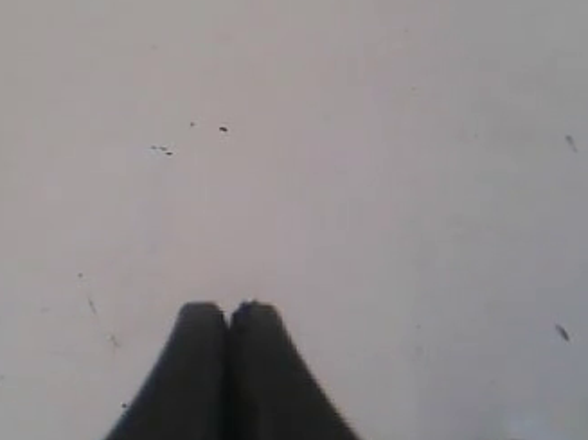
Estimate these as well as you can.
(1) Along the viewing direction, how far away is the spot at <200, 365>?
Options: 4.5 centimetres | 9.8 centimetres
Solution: 9.8 centimetres
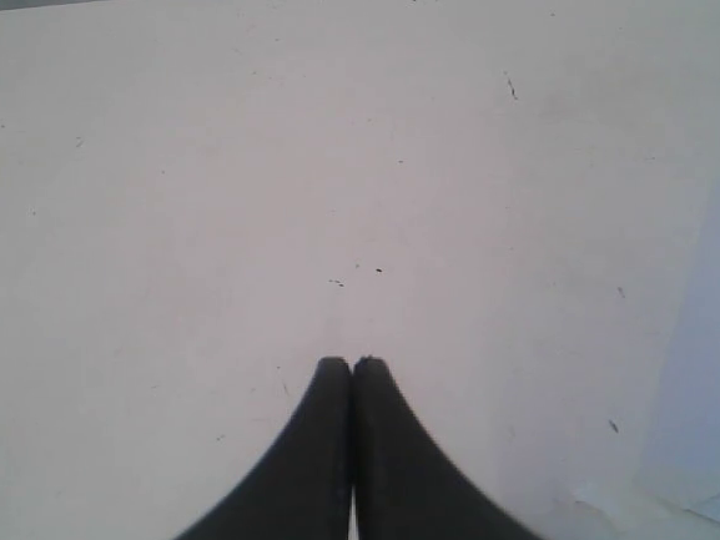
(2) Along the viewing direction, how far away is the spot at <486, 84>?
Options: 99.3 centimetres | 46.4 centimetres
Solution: 46.4 centimetres
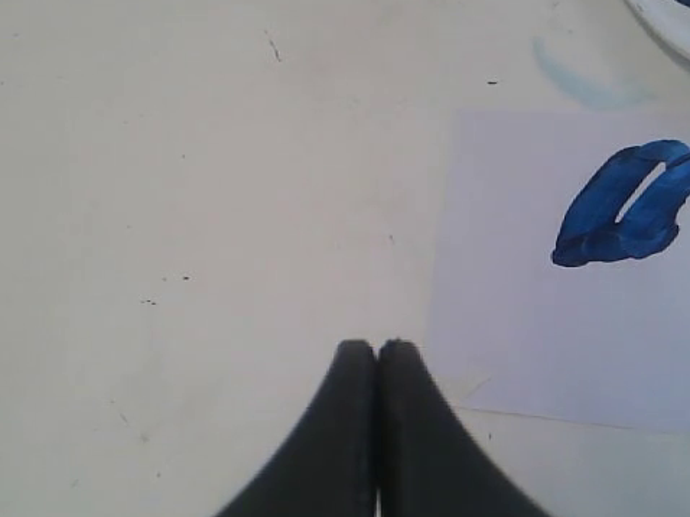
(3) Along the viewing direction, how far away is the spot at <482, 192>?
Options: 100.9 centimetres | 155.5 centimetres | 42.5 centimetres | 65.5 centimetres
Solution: 42.5 centimetres
